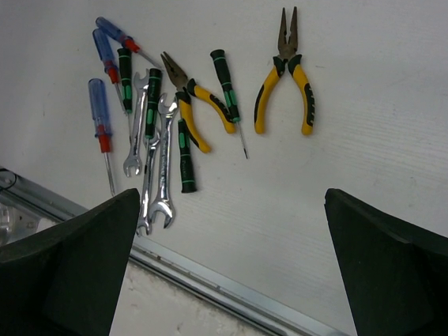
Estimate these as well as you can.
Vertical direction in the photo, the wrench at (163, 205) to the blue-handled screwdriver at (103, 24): up.
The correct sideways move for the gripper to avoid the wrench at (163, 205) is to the right.
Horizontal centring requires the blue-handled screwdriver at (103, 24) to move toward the right.
